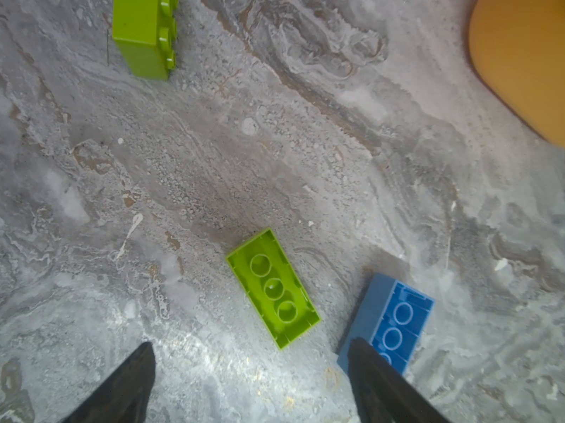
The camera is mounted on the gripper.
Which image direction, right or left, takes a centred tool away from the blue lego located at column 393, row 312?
left

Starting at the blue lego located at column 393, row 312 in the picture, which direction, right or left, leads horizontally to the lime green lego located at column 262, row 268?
left

